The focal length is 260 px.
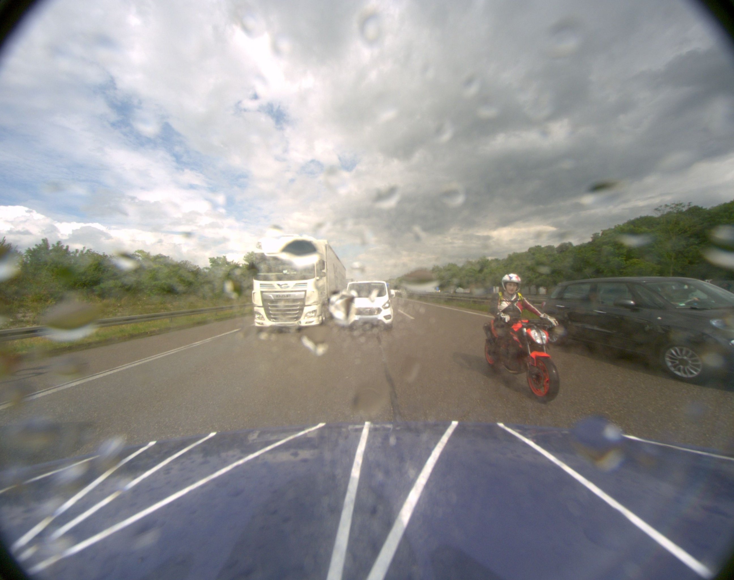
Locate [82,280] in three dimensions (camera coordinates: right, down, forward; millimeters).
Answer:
(-17957, -768, 16180)

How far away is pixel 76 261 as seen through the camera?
17.1 metres

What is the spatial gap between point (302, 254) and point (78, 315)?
604 inches

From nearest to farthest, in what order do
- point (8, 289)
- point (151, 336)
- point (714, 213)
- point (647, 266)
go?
1. point (151, 336)
2. point (8, 289)
3. point (647, 266)
4. point (714, 213)

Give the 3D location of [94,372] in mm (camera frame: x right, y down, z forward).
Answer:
(-6225, 1812, 5847)

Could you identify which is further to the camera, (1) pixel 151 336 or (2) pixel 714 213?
(2) pixel 714 213

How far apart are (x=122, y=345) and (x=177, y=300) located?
50.3ft

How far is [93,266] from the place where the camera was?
17.1 m

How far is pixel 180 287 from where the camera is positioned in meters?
24.1

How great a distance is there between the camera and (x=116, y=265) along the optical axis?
18578 millimetres

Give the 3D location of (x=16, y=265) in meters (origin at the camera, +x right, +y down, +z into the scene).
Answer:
(-18.35, -1.43, 13.43)

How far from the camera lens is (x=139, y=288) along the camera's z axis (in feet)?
67.5

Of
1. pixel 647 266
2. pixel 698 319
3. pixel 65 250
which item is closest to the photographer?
pixel 698 319

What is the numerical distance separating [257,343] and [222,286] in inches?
965

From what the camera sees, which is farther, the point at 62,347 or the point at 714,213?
the point at 714,213

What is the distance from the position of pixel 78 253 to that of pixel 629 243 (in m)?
60.2

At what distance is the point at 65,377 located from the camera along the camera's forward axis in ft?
18.4

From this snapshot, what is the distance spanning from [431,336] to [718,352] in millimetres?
6066

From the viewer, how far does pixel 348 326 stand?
31.3ft

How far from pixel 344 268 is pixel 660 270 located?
45.5 meters

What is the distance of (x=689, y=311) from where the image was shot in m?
4.62

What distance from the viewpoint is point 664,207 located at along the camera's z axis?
33521 millimetres
